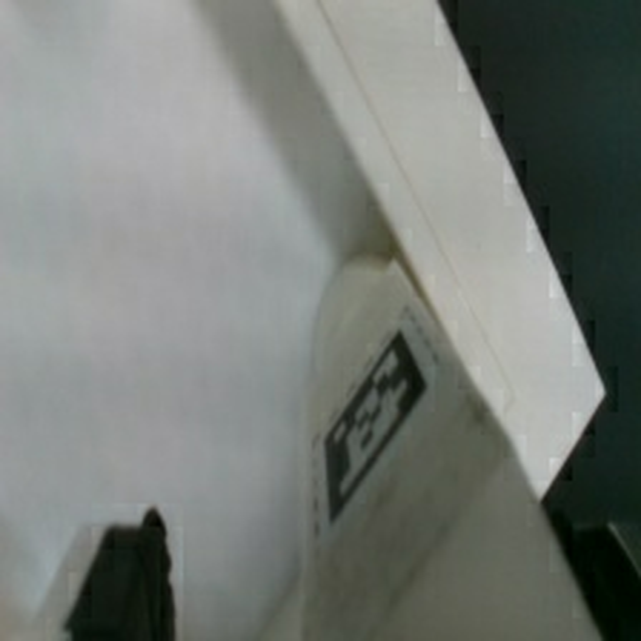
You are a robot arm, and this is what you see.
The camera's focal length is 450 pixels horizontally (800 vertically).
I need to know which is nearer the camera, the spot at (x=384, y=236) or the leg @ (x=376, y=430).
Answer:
The leg @ (x=376, y=430)
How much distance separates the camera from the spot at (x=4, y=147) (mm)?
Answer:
128 mm
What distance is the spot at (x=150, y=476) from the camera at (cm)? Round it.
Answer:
15 cm
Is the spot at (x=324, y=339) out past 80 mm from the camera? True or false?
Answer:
True
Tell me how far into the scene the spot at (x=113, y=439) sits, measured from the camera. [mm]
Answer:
144 mm
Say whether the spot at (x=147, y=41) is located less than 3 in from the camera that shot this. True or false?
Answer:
False
